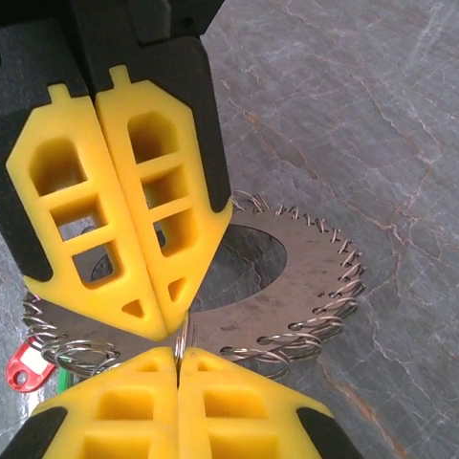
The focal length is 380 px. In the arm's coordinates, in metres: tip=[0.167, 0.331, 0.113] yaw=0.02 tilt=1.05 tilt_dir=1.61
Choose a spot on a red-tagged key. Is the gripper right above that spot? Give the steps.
Red-tagged key: pixel (29, 367)
Where the gripper would land: (187, 417)
Gap right in the picture ≈ -0.079 m
Gap up in the picture ≈ 0.023 m
Picture right, in the arm's axes = (cos(yaw), sin(yaw)) = (cos(0.02), sin(0.02)) = (1.000, 0.020)
Picture up, in the arm's axes = (-sin(yaw), cos(yaw)) = (-0.020, 1.000)
Move = gap right × picture right + gap up × picture up = -0.079 × (1.000, 0.020) + 0.023 × (-0.020, 1.000) = (-0.079, 0.021) m
New position = tip + move = (0.167, 0.331) + (-0.079, 0.021) = (0.088, 0.352) m
Length of the move = √((-0.079)² + 0.021²) = 0.082 m
Lined up (within 0.02 m)? 0.082 ≥ 0.02, so no
